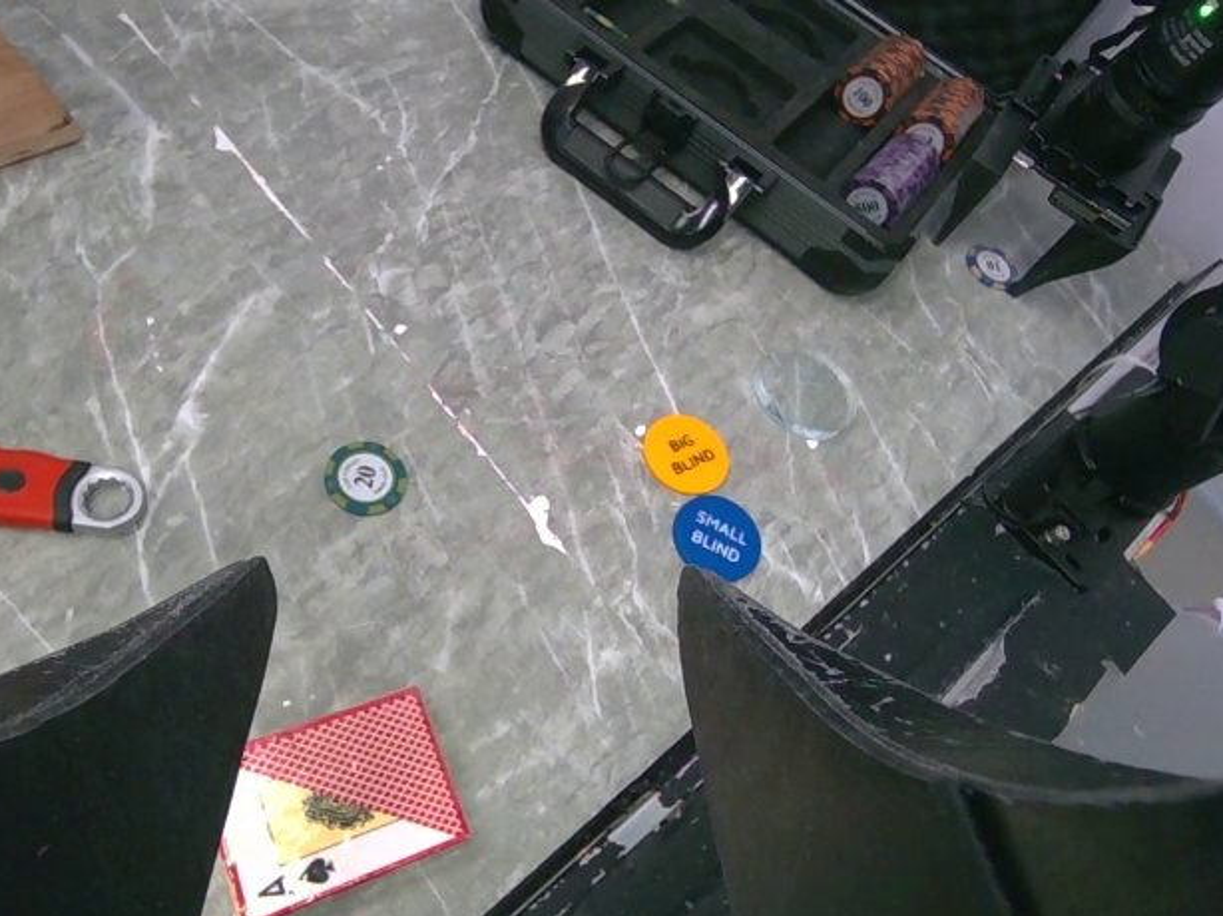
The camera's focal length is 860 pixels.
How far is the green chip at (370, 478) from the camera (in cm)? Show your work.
Actual size ≈ 4.1 cm
Edges: (325, 478), (409, 478)
Size in the image = 409 − 325 = 84 px
Distance from the camera = focal length × actual size ÷ size in the image = 860 × 4.1 ÷ 84 = 42.0 cm
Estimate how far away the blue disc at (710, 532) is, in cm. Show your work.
Actual size ≈ 4.9 cm
Edges: (675, 517), (760, 553)
Size in the image = √((760 − 675)² + (553 − 517)²) = 92 px
Distance from the camera = focal length × actual size ÷ size in the image = 860 × 4.9 ÷ 92 = 45.8 cm
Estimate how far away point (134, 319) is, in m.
0.435
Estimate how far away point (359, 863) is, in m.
0.325
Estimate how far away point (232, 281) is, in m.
0.459
